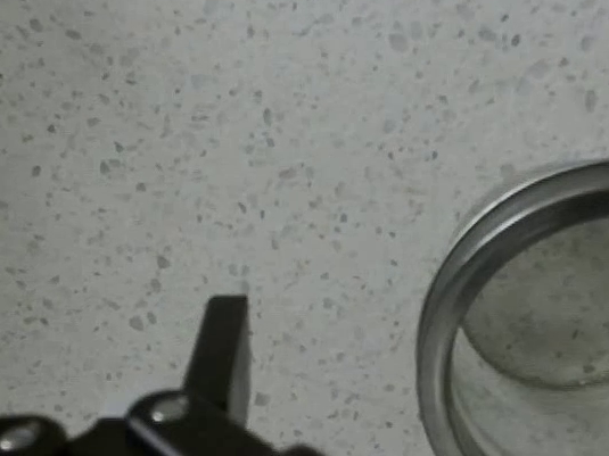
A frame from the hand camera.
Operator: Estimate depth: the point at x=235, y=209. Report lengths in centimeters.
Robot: 23.8
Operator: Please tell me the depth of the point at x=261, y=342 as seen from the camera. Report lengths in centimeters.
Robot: 24.7
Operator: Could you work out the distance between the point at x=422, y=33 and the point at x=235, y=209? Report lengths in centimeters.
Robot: 7.1
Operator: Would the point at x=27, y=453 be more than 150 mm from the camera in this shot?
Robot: No.
